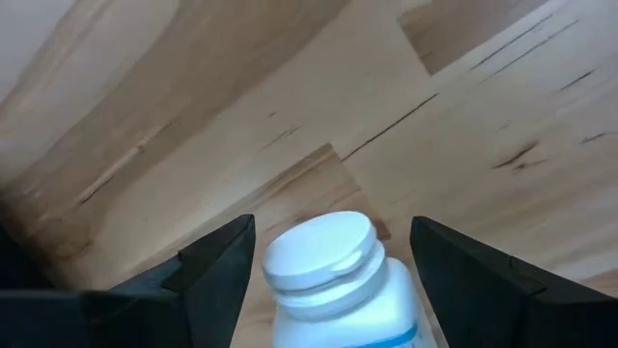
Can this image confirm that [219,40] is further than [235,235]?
Yes

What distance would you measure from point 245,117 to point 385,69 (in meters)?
0.055

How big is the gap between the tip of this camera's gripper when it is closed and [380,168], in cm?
2.8

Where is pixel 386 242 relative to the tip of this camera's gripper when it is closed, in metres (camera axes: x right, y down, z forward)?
(0.020, 0.007, 0.016)

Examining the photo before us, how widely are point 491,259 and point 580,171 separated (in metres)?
0.059

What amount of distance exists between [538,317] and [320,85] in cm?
8.9

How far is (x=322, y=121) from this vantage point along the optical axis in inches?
4.55

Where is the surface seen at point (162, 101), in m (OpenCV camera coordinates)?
(-0.061, -0.031, 0.128)

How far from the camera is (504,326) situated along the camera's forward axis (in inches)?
2.51

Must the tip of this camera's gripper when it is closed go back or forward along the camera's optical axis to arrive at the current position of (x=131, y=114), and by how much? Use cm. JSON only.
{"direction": "forward", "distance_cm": 2.3}

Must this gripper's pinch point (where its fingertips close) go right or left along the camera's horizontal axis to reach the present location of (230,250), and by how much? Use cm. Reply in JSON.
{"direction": "left", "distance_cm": 3.1}

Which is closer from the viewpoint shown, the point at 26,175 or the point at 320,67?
the point at 320,67

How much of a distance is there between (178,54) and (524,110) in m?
0.124

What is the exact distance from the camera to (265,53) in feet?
0.369

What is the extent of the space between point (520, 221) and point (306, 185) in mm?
79

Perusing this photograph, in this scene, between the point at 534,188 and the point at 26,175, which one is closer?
the point at 534,188

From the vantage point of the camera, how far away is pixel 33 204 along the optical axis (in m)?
0.163

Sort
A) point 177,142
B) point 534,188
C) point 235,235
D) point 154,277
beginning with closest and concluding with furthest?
point 154,277
point 235,235
point 534,188
point 177,142

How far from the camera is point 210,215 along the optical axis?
0.459ft

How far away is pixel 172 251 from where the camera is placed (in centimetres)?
15.2

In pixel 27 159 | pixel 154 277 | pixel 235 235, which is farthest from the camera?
pixel 27 159

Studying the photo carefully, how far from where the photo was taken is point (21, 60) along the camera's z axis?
0.446 feet

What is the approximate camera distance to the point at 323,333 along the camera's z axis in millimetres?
91

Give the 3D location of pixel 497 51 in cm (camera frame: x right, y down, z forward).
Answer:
(5.8, -3.9, 9.6)

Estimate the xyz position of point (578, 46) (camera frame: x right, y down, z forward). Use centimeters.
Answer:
(7.9, -3.8, 9.2)

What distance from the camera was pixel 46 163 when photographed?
15.2 centimetres

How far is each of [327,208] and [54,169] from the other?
0.446 feet
